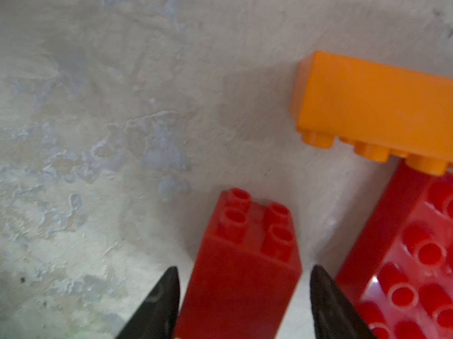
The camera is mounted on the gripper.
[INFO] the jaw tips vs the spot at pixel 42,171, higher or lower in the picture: lower
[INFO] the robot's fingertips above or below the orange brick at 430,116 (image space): below
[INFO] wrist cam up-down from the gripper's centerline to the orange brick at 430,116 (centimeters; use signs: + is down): -6
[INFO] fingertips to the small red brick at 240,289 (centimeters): 2
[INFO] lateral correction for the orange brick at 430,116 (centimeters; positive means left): -5
